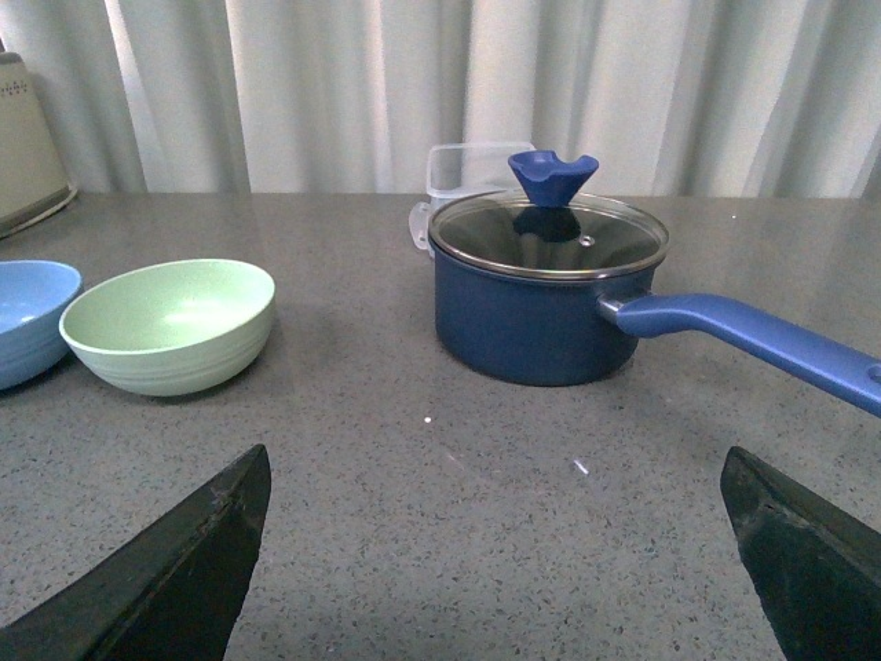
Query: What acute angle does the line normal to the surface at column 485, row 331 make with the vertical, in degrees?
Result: 86
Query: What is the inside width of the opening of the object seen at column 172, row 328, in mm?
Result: 130
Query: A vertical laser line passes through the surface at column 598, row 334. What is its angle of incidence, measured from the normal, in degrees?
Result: 83
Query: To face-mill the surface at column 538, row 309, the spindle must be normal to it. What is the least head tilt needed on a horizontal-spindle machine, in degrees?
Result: 4
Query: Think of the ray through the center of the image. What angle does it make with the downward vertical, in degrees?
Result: 60
